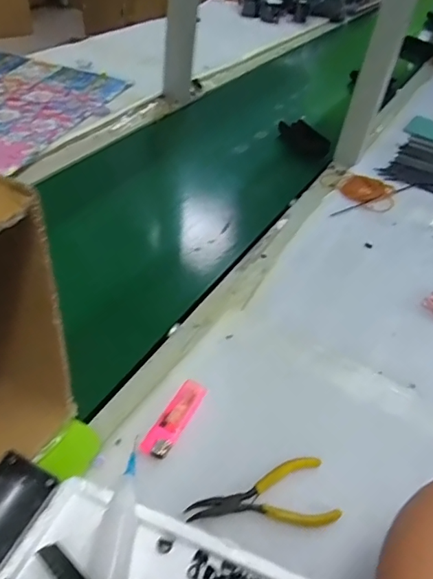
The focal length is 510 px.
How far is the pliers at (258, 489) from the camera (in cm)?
40.0
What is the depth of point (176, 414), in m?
0.432
